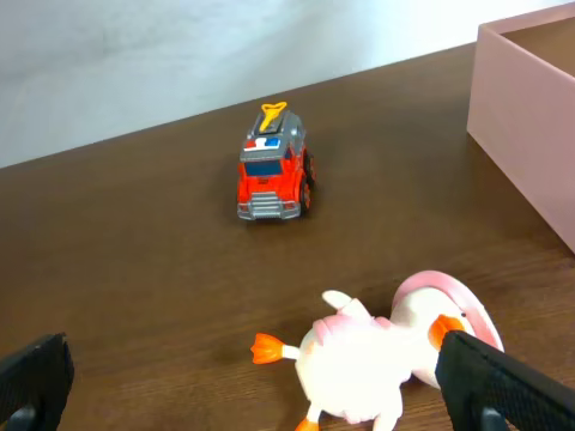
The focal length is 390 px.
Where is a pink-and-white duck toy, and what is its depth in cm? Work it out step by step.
Position in the image: (358, 354)
Edges: (305, 393), (470, 291)
Span in the image = sqrt((470 - 305)^2 + (393 - 291)^2) = 194 px
True span: about 10.2 cm
Depth = focal length * true span / span in the image = 390 * 10.2 / 194 = 20.5 cm
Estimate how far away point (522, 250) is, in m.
0.268
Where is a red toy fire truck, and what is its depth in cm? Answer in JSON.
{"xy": [276, 181], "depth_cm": 32.6}
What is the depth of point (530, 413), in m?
0.065
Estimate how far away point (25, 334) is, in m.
0.323
